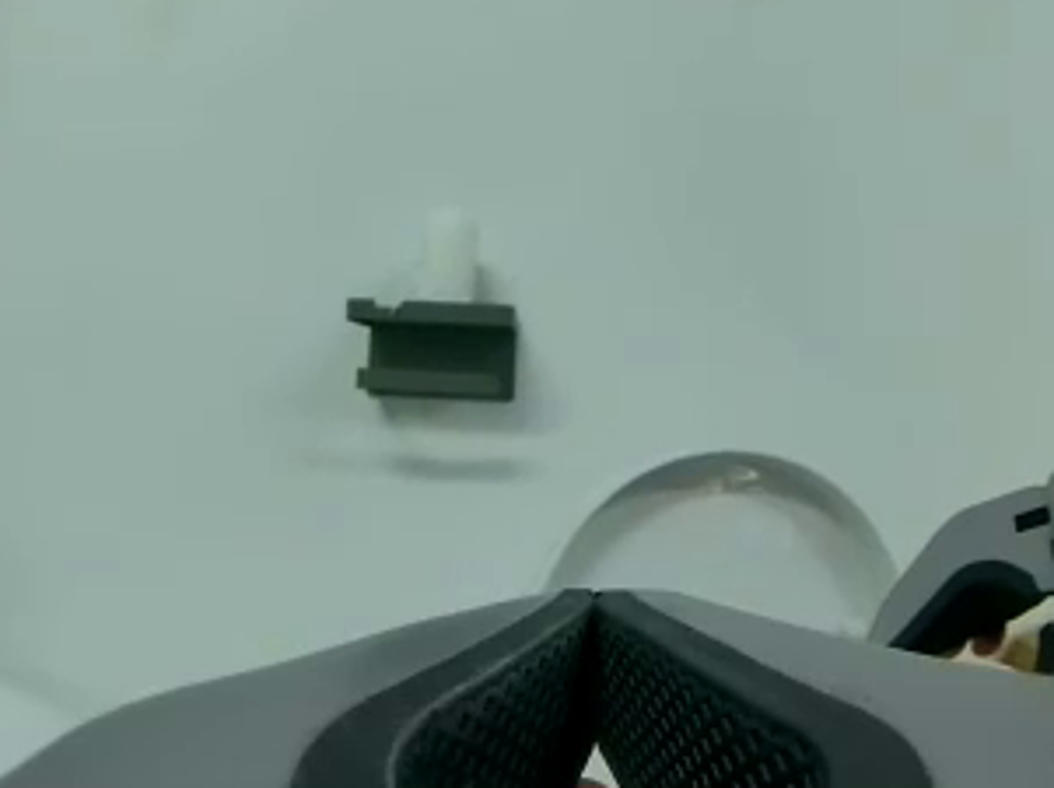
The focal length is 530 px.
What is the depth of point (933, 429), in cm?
61.7
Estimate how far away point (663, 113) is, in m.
0.639
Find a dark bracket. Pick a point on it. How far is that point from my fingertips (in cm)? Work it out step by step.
Where the fingertips would meet: at (614, 573), depth: about 11.0 cm
Dark bracket: at (432, 344), depth: about 57.2 cm
Ahead = object depth - fingertip depth = 57.2 - 11.0 = 46.2 cm
Right of the fingertips: about -16.9 cm
Down from the fingertips: about -3.8 cm
Straight-line distance = sqrt(ahead^2 + right^2 + down^2) = sqrt(46.2^2 + (-16.9)^2 + (-3.8)^2) = 49.3 cm
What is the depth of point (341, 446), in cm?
56.0
